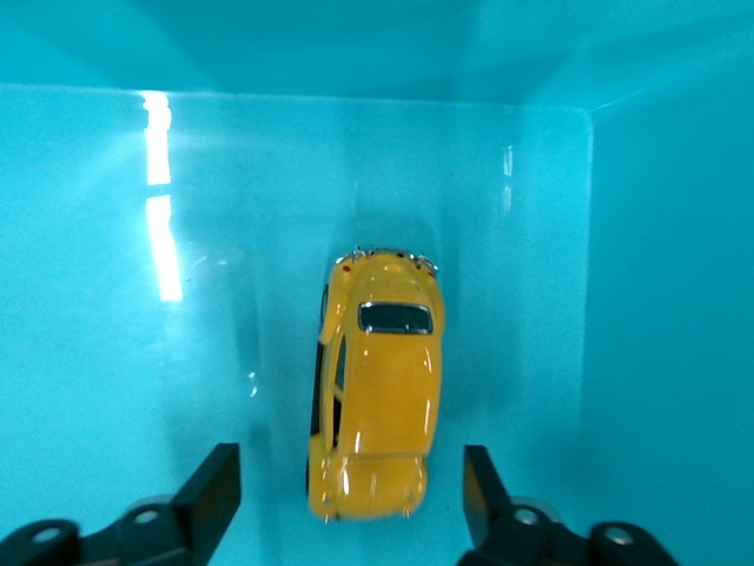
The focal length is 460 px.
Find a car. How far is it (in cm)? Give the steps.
Pixel: (377, 383)
Edge pixels: (367, 517), (387, 251)
Span in pixels = sqrt((387 - 367)**2 + (517 - 251)**2) = 267 px
True span ~ 9.4 cm
Distance = focal length * true span / span in pixels = 460 * 9.4 / 267 = 16.2 cm
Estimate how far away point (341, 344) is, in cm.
15.6
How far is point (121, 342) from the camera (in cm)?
16.8
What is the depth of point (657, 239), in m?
0.174
